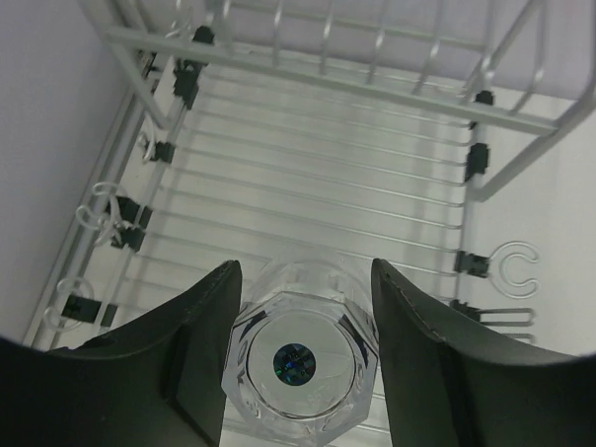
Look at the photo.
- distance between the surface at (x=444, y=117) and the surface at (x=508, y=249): 7 inches
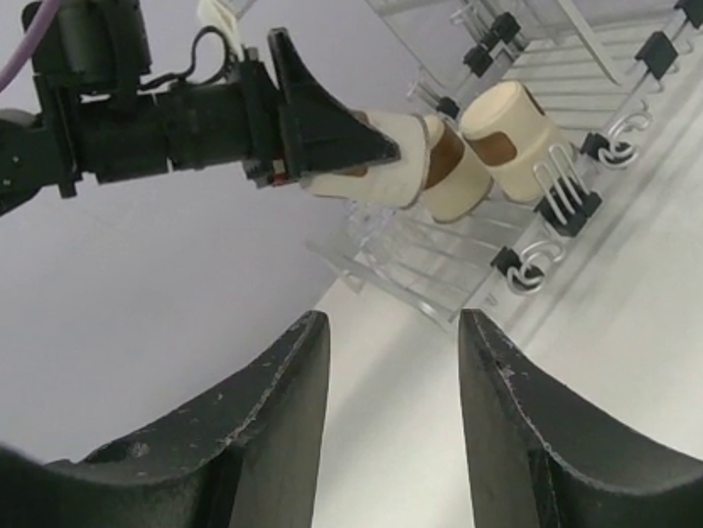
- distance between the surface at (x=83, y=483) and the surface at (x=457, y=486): 19 inches
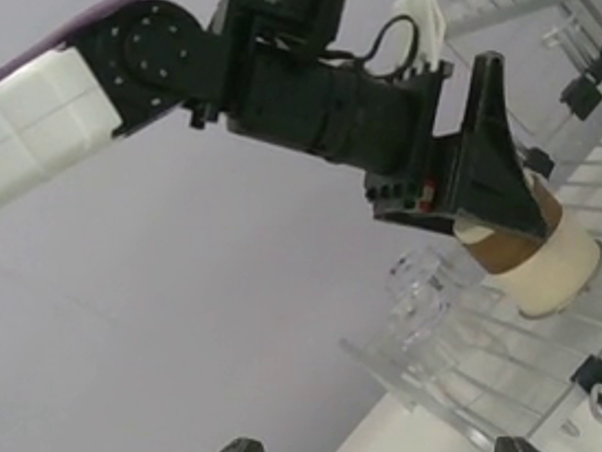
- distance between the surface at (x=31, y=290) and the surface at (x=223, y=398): 8 inches
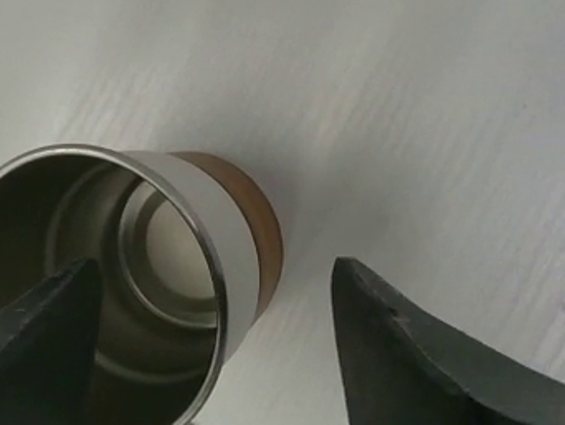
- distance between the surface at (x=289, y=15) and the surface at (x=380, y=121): 2 inches
